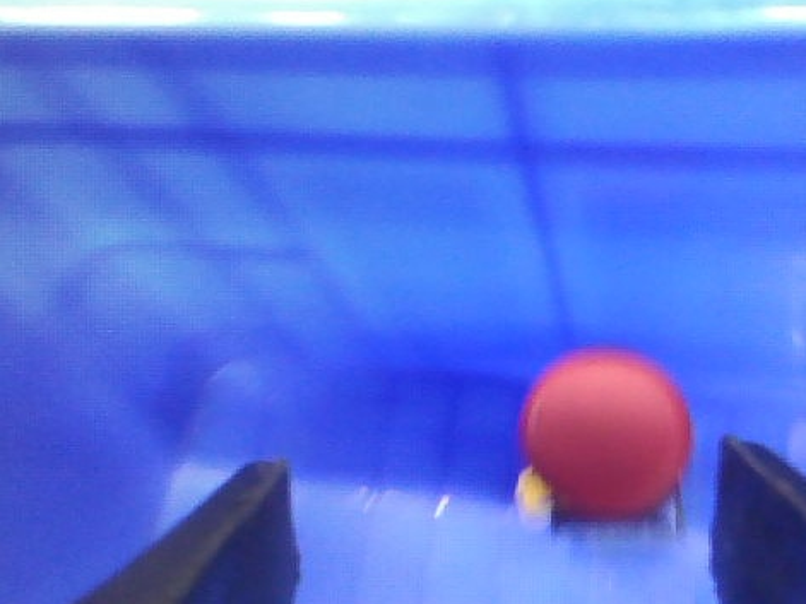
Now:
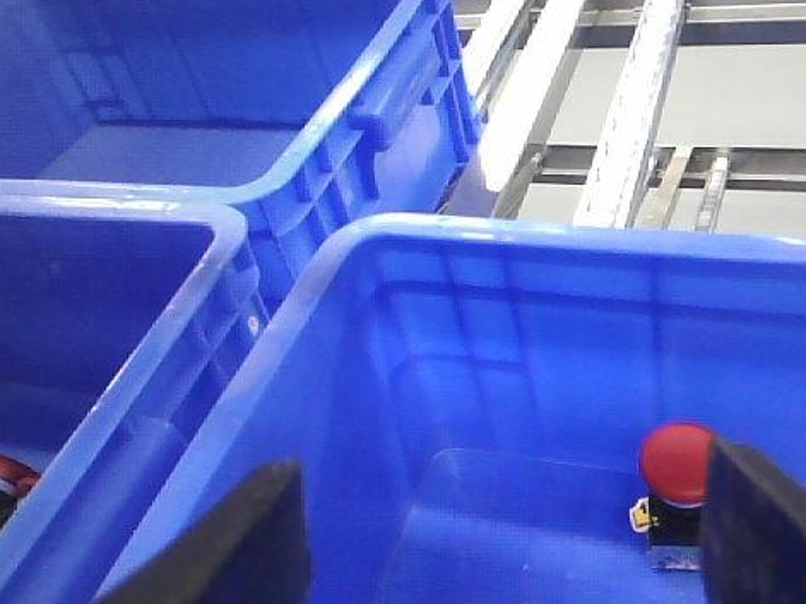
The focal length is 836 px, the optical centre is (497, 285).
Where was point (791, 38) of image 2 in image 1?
out of view
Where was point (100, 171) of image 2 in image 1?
out of view
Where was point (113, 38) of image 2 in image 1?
out of view
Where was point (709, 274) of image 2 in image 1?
[639, 75]
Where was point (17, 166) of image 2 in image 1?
out of view
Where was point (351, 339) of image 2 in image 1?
out of view
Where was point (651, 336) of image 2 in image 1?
[525, 201]
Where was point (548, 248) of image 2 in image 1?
[255, 39]
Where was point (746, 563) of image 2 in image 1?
on the gripper
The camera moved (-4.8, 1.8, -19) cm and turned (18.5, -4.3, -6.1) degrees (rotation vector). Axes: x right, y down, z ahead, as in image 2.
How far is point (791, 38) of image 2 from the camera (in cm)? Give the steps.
Same point in image 1: out of view, so can't triangulate
Depth: about 88.0 cm
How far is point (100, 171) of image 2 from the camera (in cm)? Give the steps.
Same point in image 1: out of view, so can't triangulate
Depth: about 73.6 cm
